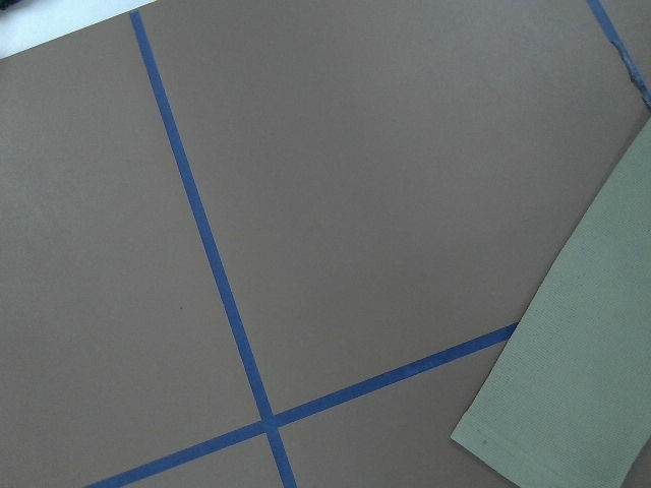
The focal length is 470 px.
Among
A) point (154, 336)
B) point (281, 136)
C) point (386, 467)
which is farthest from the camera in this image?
point (281, 136)

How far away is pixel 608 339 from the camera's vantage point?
377 millimetres

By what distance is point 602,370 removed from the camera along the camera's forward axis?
373mm

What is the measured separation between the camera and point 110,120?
1.415ft

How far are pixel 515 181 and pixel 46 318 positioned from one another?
1.365 ft

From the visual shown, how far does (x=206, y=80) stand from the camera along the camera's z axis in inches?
17.09

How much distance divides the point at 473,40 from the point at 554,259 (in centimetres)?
20.9

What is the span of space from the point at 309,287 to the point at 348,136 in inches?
5.40

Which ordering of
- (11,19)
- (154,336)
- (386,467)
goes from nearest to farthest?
1. (386,467)
2. (154,336)
3. (11,19)

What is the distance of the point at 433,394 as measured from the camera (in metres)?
0.377

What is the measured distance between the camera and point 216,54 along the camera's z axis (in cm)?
43.8

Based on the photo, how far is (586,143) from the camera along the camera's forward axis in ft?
1.334

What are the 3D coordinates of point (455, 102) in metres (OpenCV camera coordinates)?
(0.114, -0.128, 0.419)

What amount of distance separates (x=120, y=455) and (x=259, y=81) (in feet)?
1.114

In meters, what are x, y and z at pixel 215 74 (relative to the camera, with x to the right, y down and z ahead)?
(-0.102, -0.158, 0.435)

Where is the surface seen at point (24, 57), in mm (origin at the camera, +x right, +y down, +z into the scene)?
(-286, -180, 447)

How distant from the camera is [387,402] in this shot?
377 mm

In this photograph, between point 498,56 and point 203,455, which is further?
point 498,56

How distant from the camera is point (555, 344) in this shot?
37.8cm

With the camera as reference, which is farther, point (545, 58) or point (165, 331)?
point (545, 58)

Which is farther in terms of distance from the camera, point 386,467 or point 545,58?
point 545,58

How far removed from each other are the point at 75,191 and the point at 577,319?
440 millimetres

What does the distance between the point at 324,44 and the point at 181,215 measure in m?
0.203
